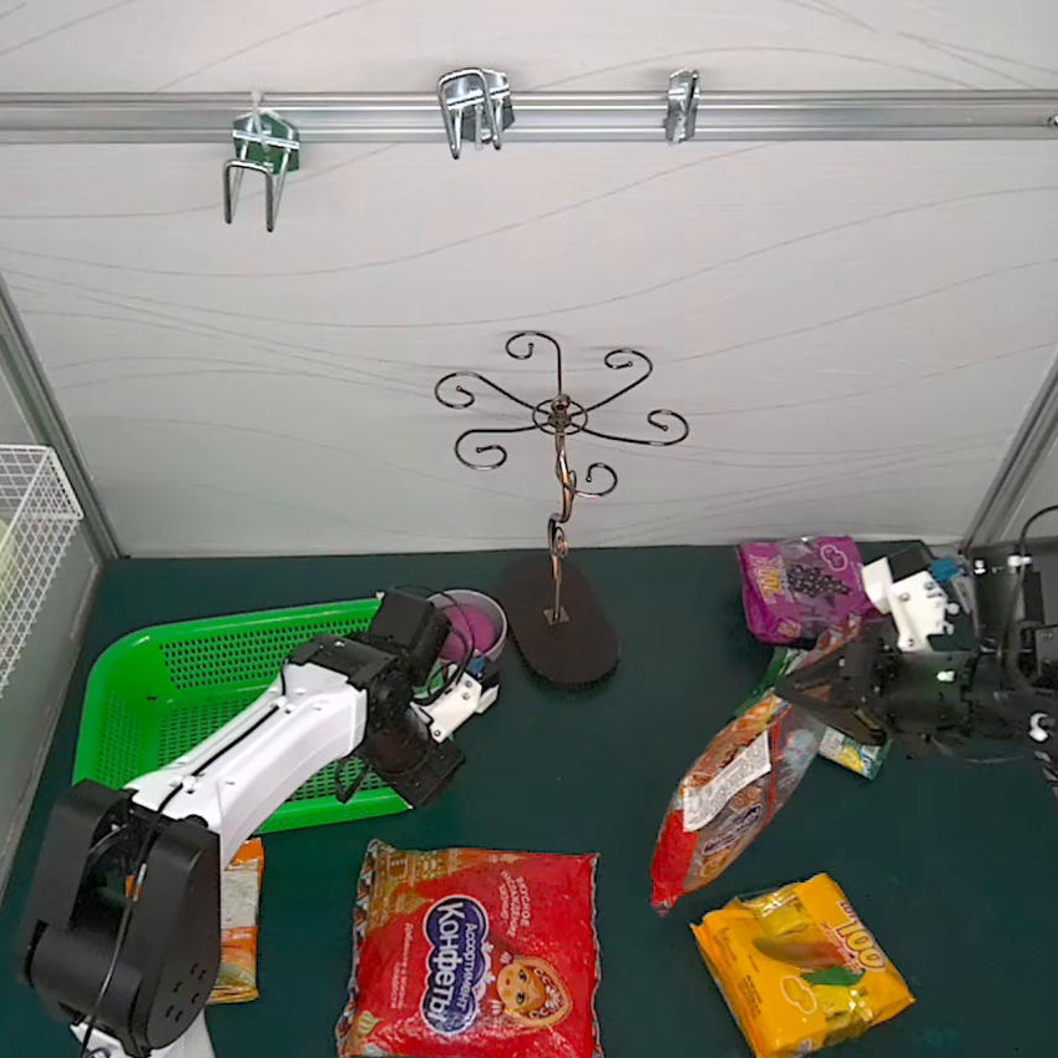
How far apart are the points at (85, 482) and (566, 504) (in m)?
0.625
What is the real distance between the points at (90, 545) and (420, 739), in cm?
66.6
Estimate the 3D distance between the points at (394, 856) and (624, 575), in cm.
51.3
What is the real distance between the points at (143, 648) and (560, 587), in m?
0.482
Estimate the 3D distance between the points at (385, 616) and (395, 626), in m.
0.013
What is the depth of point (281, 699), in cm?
59.5
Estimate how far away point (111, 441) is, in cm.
112.7
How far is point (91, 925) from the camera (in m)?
0.492
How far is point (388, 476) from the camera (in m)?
1.188
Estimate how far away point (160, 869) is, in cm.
47.0
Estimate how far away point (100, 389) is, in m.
1.063
